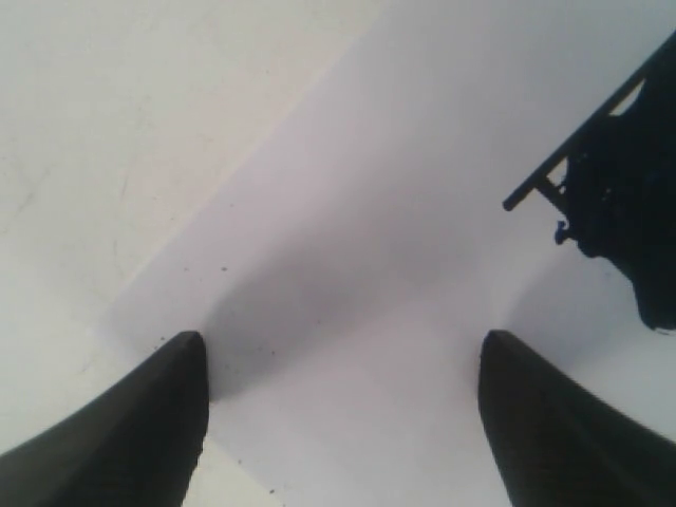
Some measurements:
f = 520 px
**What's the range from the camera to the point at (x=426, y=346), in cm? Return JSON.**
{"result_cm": 12.3}

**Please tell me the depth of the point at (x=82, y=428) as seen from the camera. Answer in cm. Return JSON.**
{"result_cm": 7.8}

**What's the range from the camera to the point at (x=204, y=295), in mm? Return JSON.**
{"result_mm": 123}

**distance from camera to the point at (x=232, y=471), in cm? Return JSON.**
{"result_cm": 12.5}

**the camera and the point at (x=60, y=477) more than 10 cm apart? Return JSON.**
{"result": false}

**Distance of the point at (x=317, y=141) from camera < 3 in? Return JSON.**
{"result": false}

